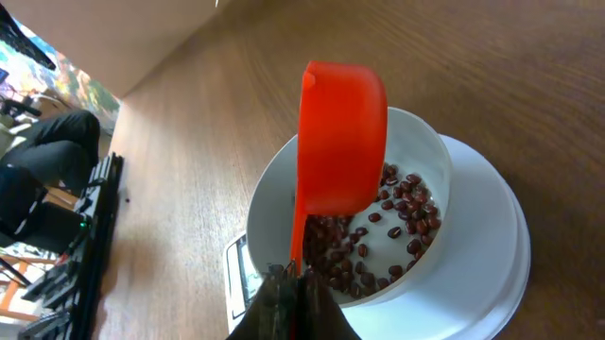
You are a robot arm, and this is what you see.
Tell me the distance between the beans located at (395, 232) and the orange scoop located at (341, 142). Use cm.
9.7 cm
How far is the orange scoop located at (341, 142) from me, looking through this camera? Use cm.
10.1 cm
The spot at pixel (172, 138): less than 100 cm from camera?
yes
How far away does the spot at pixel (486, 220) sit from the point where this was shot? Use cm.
16.0 cm
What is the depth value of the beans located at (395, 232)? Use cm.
17.6 cm
